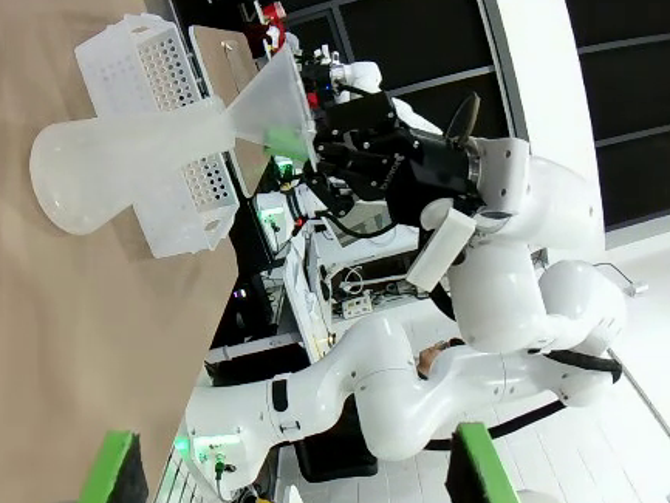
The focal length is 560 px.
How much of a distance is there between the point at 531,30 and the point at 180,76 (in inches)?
150.18

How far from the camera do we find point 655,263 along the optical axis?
409.9cm

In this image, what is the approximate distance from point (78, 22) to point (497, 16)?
153.55 inches

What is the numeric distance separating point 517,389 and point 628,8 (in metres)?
4.171

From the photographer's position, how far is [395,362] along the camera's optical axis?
862mm

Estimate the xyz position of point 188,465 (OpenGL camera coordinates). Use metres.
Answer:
(-0.232, -0.339, -0.827)

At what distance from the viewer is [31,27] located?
46.5 centimetres

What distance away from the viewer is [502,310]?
54.7 centimetres

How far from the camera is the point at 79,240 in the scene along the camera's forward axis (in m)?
0.475

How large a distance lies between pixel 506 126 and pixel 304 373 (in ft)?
12.727

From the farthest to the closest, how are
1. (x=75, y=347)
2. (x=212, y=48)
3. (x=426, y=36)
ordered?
(x=426, y=36) > (x=212, y=48) > (x=75, y=347)

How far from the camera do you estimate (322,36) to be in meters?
4.207

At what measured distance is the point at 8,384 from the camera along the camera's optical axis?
32.4cm

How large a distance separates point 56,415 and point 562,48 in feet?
14.351

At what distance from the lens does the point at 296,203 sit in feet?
6.581

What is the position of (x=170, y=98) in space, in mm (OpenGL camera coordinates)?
(-233, 223, -765)

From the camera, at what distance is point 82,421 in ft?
1.307

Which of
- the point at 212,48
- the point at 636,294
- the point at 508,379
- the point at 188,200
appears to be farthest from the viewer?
the point at 636,294

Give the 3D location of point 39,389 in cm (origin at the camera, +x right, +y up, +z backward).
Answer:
(-21.3, -9.8, -35.7)

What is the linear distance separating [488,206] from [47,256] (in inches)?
14.45

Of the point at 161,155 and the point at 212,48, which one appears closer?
the point at 161,155

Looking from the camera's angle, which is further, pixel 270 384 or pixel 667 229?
pixel 667 229

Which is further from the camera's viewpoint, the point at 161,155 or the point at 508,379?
the point at 508,379
